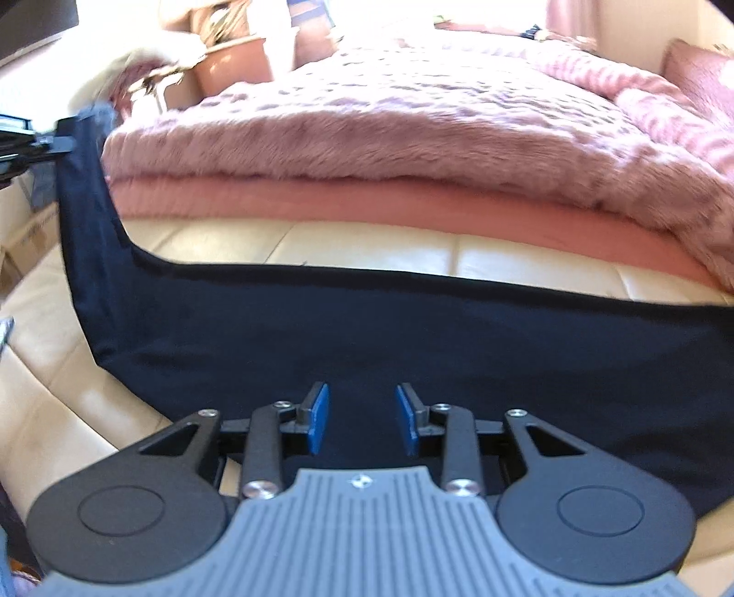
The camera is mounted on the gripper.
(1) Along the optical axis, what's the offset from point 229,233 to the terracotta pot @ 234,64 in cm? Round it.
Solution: 106 centimeters
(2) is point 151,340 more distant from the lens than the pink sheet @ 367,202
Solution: nope
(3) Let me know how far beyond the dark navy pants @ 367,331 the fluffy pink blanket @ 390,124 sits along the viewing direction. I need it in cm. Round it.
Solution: 13 centimeters
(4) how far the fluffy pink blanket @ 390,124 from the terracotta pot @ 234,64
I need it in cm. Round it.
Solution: 176 centimeters
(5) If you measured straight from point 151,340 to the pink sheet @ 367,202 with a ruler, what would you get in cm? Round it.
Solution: 30 centimeters
